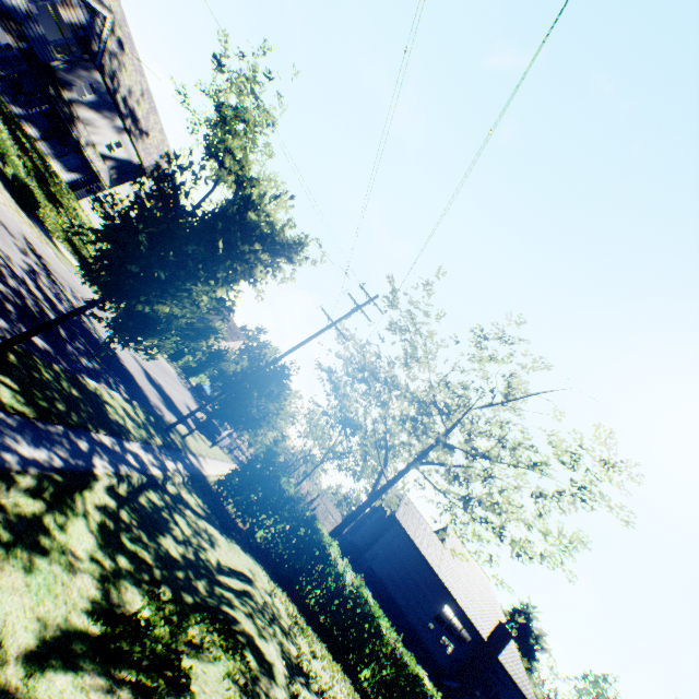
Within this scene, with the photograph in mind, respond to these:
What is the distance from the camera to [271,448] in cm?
1728

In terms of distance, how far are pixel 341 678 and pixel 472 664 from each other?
1720cm

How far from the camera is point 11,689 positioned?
3.19 meters

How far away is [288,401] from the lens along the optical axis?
2622 cm

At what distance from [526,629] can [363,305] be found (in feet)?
220

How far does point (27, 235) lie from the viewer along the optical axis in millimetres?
14320

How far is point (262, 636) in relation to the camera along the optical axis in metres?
8.48

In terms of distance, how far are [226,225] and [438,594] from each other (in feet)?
93.7

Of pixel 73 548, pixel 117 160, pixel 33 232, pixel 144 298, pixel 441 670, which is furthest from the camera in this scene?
pixel 117 160

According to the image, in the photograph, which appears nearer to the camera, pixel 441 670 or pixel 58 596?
pixel 58 596

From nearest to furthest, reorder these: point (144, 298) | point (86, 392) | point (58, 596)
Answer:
point (58, 596)
point (144, 298)
point (86, 392)

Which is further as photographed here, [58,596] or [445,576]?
[445,576]

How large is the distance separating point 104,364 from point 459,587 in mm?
27892

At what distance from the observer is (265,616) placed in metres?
9.78

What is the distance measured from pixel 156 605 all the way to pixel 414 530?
24.2m

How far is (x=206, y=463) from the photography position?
1911 cm

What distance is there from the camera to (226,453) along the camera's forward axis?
1220 inches

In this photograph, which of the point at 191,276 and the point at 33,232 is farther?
the point at 33,232

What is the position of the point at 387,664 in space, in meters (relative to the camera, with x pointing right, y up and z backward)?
(1.63, -13.59, -15.08)

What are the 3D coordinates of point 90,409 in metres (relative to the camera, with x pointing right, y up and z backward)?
(-6.52, -1.50, -8.79)

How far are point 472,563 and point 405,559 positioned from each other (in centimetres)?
877

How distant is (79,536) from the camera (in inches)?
216

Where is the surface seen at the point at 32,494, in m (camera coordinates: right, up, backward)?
(-4.62, -2.11, -5.09)
